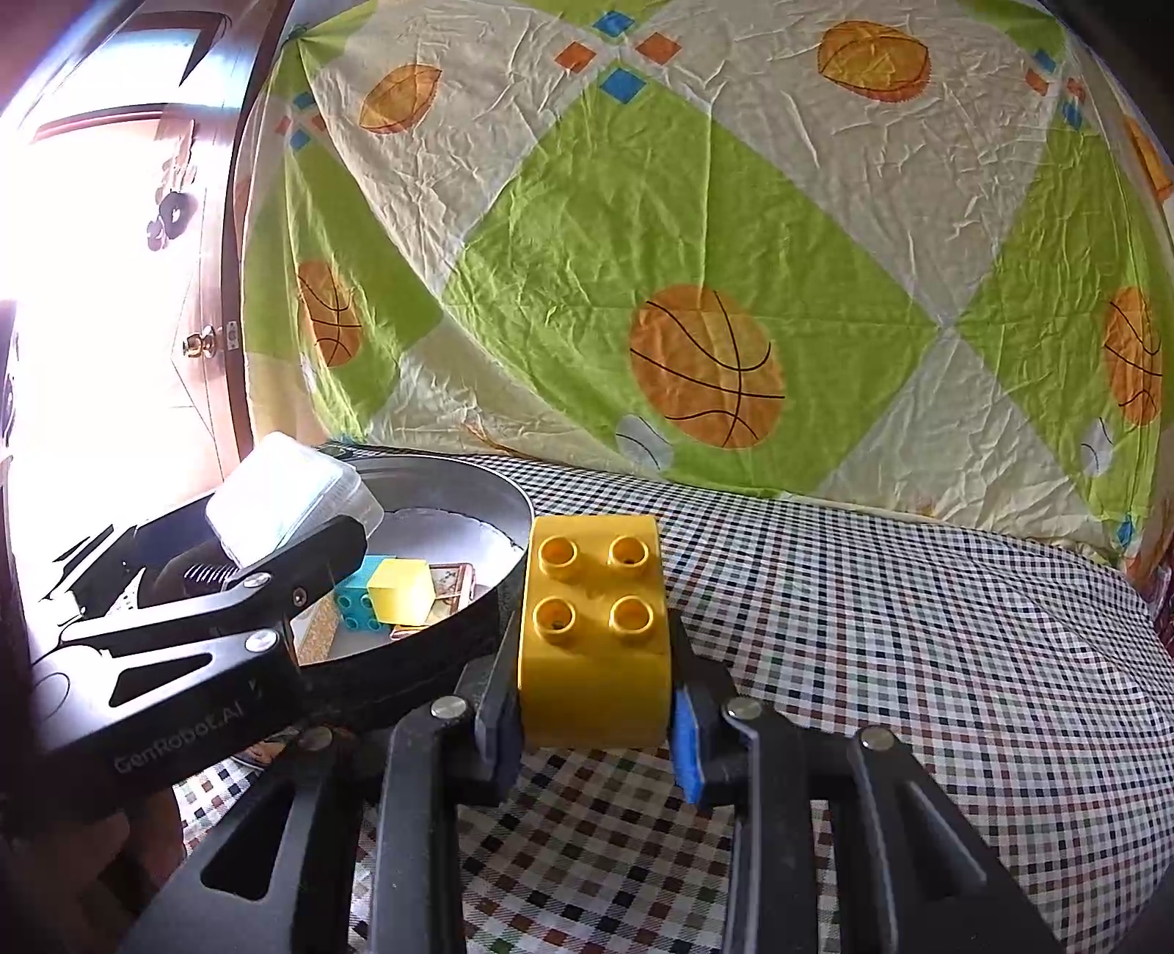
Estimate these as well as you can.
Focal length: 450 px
1. Which is closer to the camera if you compare the yellow block located at [401, 591] and the checked cloth? Reply in plain English.
The yellow block is closest.
2. Any idea how wide the yellow studded toy brick located at [593, 657] is? I need it in millimetres. Reply in plain English.
31mm wide.
3. What's the distance from my viewpoint to the yellow studded toy brick located at [593, 657]? I need it in millimetres. Reply in plain English.
Roughly 88mm from the viewpoint.
4. Work out how far the yellow block located at [401, 591] is from the checked cloth located at [919, 621]. I need it in millimetres. Reply in plain English.
My estimate is 343mm.
